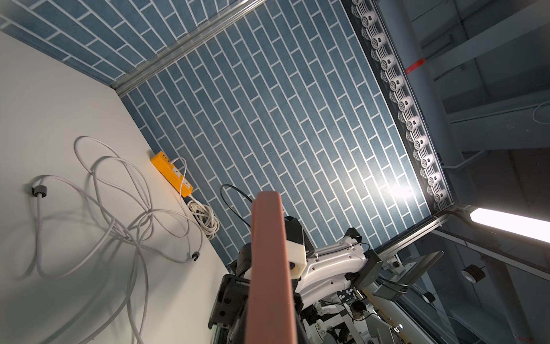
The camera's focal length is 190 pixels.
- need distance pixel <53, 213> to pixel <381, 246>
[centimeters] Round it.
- About 98 centimeters.
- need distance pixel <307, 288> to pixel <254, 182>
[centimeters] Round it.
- About 40 centimeters.
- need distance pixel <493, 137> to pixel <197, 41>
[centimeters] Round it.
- About 311 centimeters.
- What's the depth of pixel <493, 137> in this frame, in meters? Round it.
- About 2.13 meters.
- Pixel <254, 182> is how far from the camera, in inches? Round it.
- About 29 inches.
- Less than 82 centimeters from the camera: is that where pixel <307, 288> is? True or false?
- True.
